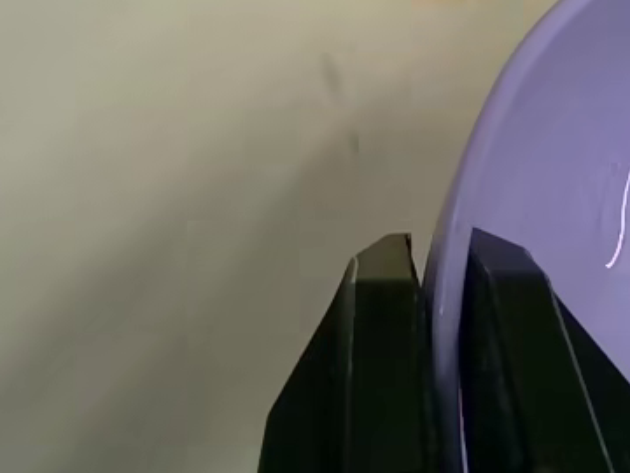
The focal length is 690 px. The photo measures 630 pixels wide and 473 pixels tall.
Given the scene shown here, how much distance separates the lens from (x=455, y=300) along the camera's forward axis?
77 millimetres

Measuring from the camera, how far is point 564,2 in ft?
0.276

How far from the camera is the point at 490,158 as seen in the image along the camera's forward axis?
8.2 centimetres

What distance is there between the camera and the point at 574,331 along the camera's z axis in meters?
0.070

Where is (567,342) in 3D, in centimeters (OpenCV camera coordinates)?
(2.5, 1.1, 6.8)

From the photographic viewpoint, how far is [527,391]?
6.3 centimetres

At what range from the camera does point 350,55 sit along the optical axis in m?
0.219

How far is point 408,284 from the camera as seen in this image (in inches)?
2.93

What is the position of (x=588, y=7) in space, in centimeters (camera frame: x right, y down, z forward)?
(3.6, -3.0, 8.7)

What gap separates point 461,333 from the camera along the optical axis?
77 millimetres

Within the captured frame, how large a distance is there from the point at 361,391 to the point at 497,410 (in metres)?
0.013

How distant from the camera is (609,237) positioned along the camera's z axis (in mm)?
130

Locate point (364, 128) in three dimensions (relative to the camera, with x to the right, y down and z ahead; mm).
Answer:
(16, -33, 211)
